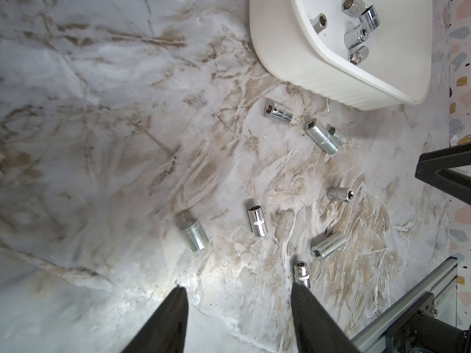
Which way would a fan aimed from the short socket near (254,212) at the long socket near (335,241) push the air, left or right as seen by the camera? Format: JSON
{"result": "right"}
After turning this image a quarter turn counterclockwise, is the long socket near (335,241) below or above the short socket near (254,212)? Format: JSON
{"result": "above"}
